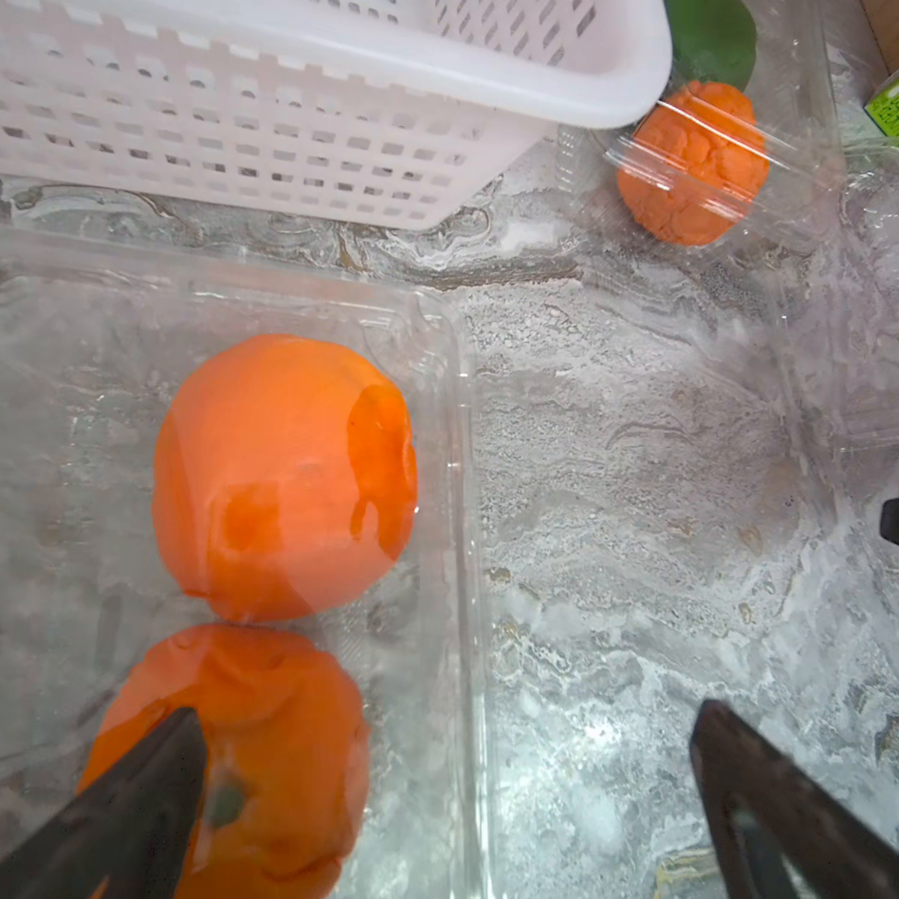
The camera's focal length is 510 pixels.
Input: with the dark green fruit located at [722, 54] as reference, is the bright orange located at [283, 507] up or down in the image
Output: down
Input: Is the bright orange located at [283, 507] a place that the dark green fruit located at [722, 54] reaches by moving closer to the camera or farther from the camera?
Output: closer
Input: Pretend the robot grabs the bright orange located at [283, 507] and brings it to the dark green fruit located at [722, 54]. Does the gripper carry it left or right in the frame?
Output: right
